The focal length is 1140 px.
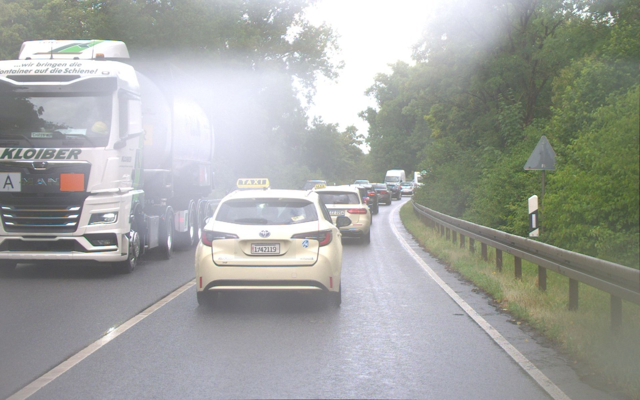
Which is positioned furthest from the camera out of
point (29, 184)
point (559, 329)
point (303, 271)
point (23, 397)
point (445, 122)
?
point (445, 122)

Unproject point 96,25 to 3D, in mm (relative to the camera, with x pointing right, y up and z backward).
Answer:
(-8790, 6745, -45411)

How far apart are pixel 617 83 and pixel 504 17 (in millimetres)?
21314

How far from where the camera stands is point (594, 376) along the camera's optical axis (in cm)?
909

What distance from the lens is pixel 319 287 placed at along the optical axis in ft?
41.7

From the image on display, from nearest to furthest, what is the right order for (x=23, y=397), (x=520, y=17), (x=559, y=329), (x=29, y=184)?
(x=23, y=397) → (x=559, y=329) → (x=29, y=184) → (x=520, y=17)

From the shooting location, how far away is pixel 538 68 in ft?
145

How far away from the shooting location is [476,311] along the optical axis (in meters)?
13.7

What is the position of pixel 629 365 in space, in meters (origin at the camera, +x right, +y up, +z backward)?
(2.43, -1.31, -8.91)

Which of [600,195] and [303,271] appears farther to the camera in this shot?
[600,195]

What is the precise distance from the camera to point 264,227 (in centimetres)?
1283

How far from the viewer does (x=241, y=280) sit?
42.0 feet

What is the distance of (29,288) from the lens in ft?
54.1

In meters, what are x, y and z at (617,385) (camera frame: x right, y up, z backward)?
(2.25, -1.42, -8.58)

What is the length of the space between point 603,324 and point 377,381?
3824 mm

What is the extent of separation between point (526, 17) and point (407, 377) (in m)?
37.0

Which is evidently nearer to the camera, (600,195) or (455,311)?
(455,311)

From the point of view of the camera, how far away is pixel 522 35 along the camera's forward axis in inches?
1806

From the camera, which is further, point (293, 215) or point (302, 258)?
point (293, 215)

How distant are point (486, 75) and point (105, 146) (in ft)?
83.1

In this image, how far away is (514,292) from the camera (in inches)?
593

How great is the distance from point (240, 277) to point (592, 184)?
7.97 metres

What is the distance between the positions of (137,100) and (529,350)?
10328 millimetres
